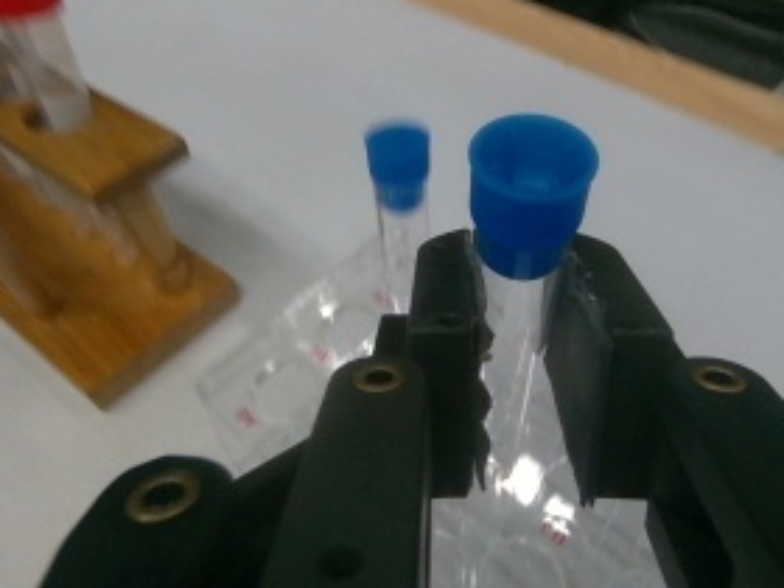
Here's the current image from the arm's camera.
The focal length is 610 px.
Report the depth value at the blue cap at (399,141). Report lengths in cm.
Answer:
about 15.0 cm
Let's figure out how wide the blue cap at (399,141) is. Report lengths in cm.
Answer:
about 1.4 cm
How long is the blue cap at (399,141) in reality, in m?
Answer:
about 0.022 m
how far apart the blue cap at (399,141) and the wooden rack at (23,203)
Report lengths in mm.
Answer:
about 228 mm
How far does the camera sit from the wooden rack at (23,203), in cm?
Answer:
about 28.1 cm
